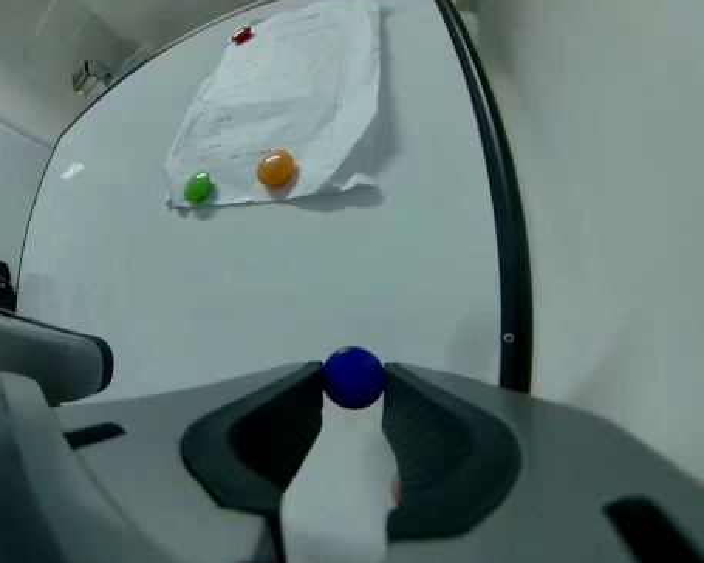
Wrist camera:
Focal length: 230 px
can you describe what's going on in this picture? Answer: a gripper is holding a small round blue object in front of a whiteboard with a dark frame along its right side. a wrinkled sheet of paper is stuck near the top of the board with red, green and orange magnets.
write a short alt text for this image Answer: a robot gripper holds a round blue piece up to a whiteboard where a crumpled paper is pinned by colourful magnets.
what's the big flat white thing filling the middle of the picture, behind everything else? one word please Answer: whiteboard
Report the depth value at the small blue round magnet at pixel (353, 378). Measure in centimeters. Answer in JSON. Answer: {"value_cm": 11.1}
